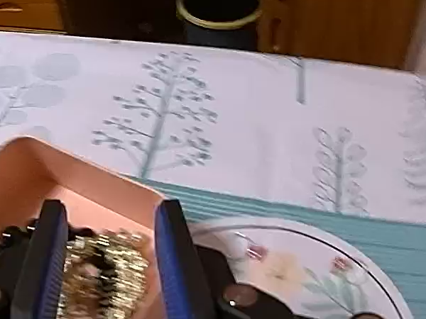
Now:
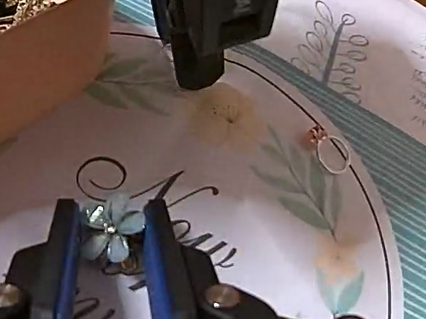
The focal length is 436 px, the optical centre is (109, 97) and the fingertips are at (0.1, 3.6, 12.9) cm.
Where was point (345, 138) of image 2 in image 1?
[361, 252]
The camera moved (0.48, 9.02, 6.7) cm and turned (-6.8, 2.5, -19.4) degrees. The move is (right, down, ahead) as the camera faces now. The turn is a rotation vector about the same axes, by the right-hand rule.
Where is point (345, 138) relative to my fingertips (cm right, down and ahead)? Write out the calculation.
In image 1: (361, 252)
Lens distortion: too large to triangulate
Depth by eye ≈ 16.5 cm
Right of the camera ≈ 10.0 cm
Down from the camera ≈ 1.8 cm
Offset = (right, down, depth) − fingertips = (10.0, 1.8, 16.5) − (0.1, 3.6, 12.9) = (9.9, -1.8, 3.6) cm
Between the fingers? no
